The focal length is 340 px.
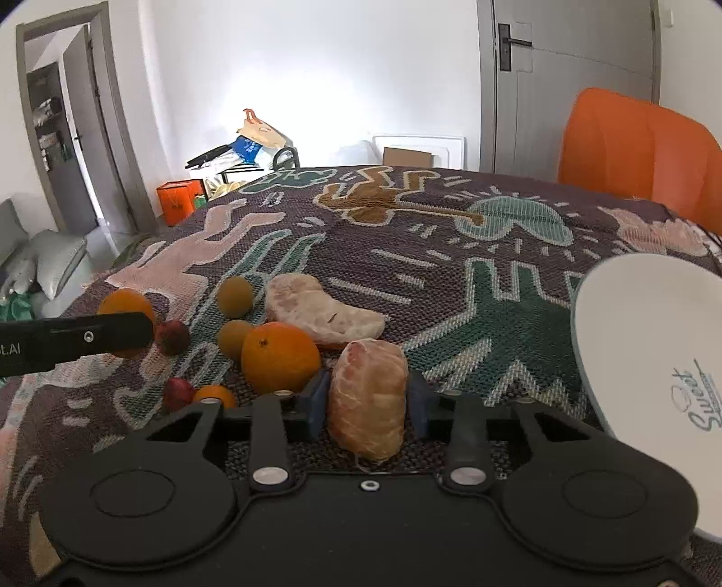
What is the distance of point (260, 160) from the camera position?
1617mm

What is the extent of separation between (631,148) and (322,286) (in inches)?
26.70

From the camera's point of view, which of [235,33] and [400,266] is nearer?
[400,266]

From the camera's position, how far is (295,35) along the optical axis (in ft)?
4.370

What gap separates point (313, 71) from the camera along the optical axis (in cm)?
144.7

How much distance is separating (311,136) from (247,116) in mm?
413

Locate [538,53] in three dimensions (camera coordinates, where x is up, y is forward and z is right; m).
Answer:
(1.075, 1.051, 0.738)

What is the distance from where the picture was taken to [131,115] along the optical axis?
5.811 feet

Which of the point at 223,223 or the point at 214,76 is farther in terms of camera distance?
the point at 214,76

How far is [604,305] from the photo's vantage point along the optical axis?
0.158 metres

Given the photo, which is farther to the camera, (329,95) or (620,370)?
(329,95)

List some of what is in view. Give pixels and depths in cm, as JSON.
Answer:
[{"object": "loose orange", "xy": [280, 356], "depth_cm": 15.4}, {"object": "patterned tabletop", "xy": [451, 289], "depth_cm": 22.7}, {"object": "white plate", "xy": [641, 343], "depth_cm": 15.5}]

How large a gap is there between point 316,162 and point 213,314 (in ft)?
5.754

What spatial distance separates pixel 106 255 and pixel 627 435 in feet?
10.739

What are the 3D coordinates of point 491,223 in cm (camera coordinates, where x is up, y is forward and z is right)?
(7.1, 29.9, 11.4)

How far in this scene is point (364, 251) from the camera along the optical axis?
273mm

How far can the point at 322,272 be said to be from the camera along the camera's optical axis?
0.836ft

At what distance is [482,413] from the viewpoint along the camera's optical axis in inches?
3.25
